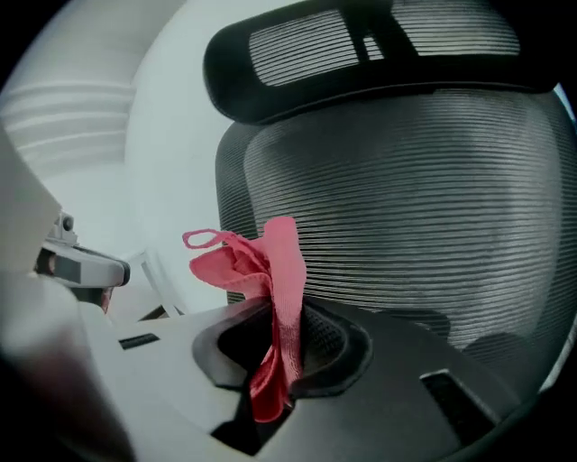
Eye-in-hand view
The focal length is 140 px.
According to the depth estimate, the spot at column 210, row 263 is 11 cm from the camera.
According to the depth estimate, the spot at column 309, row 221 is 13 cm from the camera.
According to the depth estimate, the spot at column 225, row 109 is 10 cm from the camera.
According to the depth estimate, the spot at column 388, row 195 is 9 cm from the camera.
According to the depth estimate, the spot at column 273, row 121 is 12 cm from the camera.
